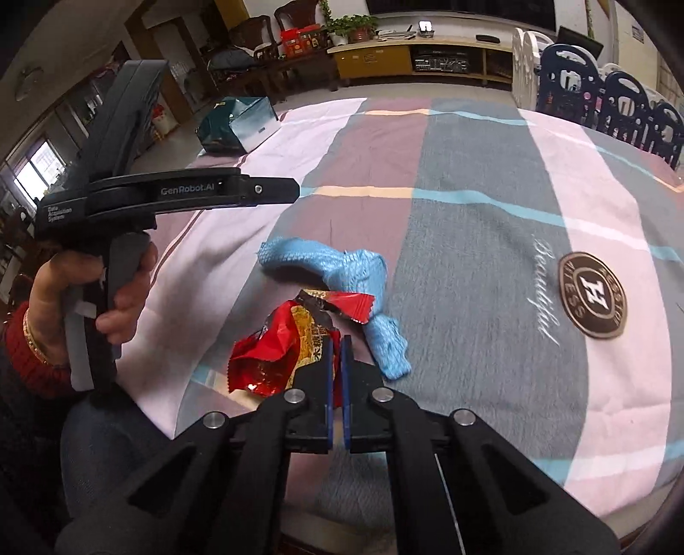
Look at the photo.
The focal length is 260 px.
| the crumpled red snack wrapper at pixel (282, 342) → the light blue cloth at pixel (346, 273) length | 6 cm |
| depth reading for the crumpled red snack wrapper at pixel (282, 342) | 13 cm |
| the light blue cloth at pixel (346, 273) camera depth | 17 cm |
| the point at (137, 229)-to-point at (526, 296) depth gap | 3 cm |
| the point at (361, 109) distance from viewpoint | 38 cm |
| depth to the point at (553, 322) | 14 cm |
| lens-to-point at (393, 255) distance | 20 cm |
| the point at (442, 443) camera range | 6 cm |
